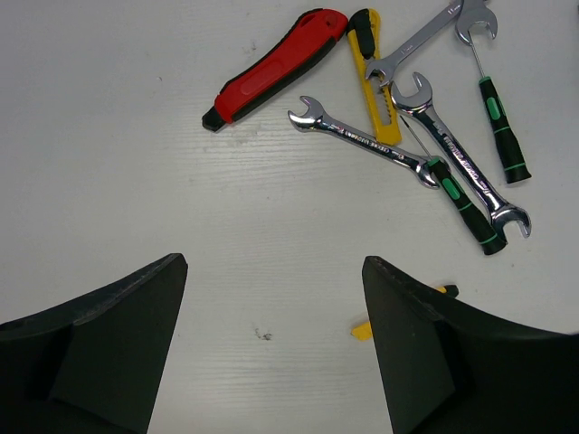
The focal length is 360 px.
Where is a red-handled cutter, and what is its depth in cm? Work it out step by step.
Position in the image: (318, 29)
Edge pixels: (262, 58), (286, 85)
Apparent size = sqrt((286 - 262)^2 + (85 - 58)^2) = 36 px
Physical size ≈ 3.2 cm
Distance = focal length * physical size / apparent size = 360 * 3.2 / 36 = 32.0 cm
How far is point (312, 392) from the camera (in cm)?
32.4
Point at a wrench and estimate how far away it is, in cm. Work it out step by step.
Position in the image: (417, 106)
Edge pixels: (412, 95), (526, 237)
Apparent size = sqrt((526 - 412)^2 + (237 - 95)^2) = 182 px
Physical size ≈ 16.3 cm
Distance = focal length * physical size / apparent size = 360 * 16.3 / 182 = 32.2 cm
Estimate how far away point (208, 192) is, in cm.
33.6
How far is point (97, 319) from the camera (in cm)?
8.1
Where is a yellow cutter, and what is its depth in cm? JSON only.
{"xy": [365, 22], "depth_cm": 31.5}
